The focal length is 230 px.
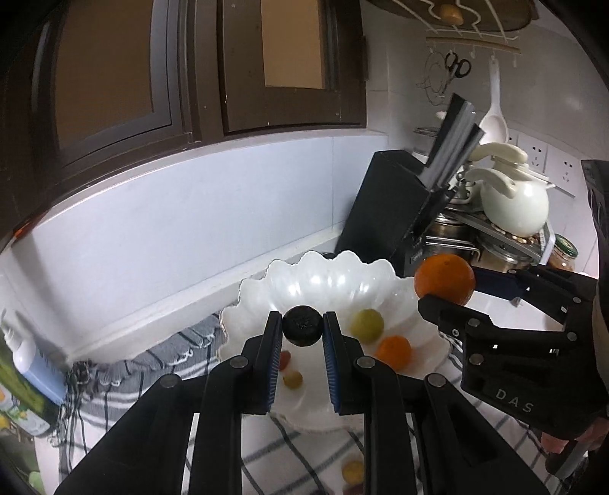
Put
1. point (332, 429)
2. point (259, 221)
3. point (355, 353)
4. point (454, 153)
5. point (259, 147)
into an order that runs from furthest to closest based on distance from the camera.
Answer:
point (259, 221) → point (259, 147) → point (454, 153) → point (332, 429) → point (355, 353)

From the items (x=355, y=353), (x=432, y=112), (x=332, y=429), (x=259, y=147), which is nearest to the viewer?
(x=355, y=353)

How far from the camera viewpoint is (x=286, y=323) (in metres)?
0.119

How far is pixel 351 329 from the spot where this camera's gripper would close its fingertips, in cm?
19.5

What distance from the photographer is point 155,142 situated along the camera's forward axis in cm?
30.8

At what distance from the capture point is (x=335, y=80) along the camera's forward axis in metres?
0.401

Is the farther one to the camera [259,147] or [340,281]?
[340,281]

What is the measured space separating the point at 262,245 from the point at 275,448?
1.017 feet

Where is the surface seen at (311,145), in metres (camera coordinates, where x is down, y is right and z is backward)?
(-0.192, 0.017, -0.364)

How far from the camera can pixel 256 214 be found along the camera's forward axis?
0.362 meters

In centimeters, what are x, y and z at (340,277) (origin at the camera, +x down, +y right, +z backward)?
(2.9, 6.2, -37.7)

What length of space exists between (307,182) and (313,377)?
31.1 cm

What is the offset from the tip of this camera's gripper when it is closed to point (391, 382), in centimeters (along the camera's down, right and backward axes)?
(0.4, 2.8, 6.8)

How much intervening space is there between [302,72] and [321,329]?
0.474 m

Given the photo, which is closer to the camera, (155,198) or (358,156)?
(155,198)

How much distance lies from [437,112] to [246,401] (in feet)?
1.984

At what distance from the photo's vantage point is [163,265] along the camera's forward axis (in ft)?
0.970

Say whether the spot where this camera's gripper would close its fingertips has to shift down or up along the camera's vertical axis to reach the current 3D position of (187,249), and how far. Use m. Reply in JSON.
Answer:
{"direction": "up", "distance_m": 0.048}

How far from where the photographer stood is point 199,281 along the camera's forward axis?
1.135 feet

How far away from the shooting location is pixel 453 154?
0.787 feet

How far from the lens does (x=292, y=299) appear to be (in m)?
0.360

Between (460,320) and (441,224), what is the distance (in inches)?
14.83

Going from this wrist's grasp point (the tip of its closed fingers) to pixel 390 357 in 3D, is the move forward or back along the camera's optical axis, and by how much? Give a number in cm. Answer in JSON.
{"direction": "forward", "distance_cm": 12.1}

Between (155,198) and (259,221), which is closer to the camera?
(155,198)

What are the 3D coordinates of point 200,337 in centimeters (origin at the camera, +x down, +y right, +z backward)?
(12.1, -15.4, -32.0)

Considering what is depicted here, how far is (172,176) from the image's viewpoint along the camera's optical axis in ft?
0.830

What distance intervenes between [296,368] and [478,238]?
43.1 cm
